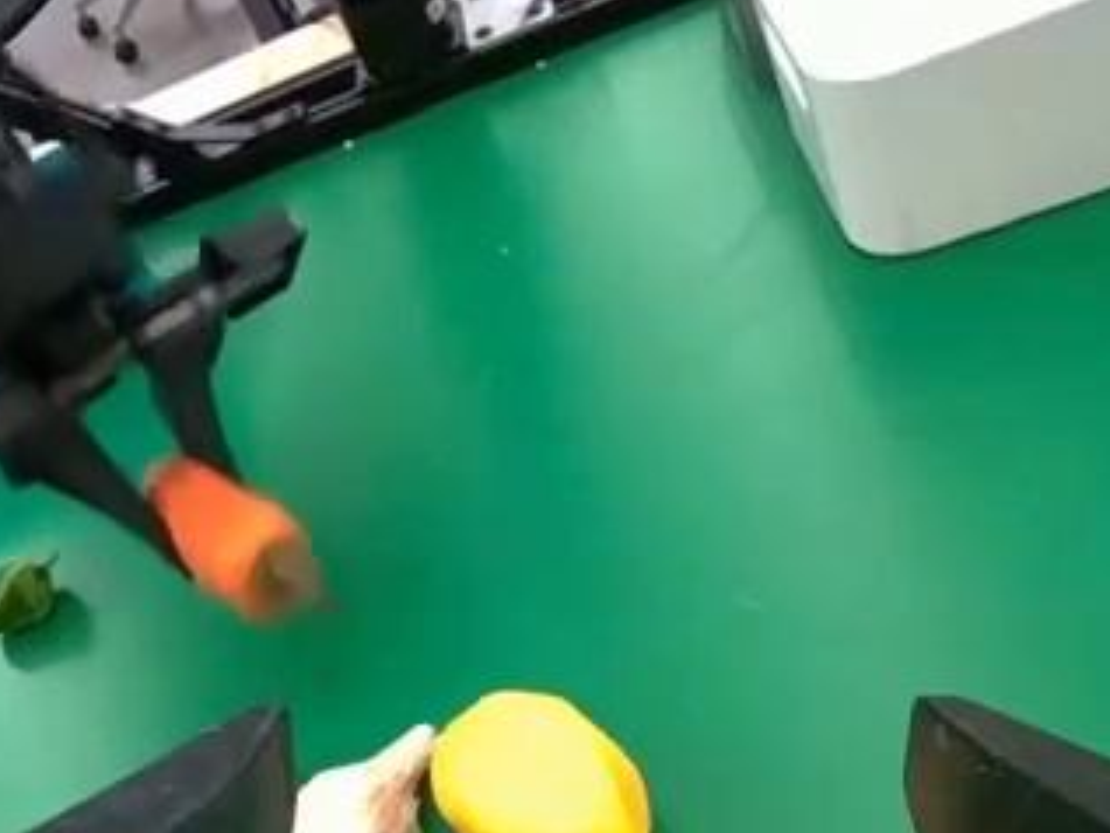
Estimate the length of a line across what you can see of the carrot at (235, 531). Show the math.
True size ≈ 3.8 cm
Edge pixels: (198, 586), (261, 494)
Size in pixels = √((261 - 198)² + (586 - 494)²) = 112 px
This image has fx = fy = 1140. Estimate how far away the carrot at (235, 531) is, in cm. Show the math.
Distance = focal length × true size / size in pixels = 1140 × 3.8 / 112 = 38.7 cm
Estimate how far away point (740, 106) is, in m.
0.53
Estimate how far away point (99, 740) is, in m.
0.43
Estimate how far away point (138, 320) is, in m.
0.39
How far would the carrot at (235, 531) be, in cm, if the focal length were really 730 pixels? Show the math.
Distance = focal length × true size / size in pixels = 730 × 3.8 / 112 = 24.8 cm
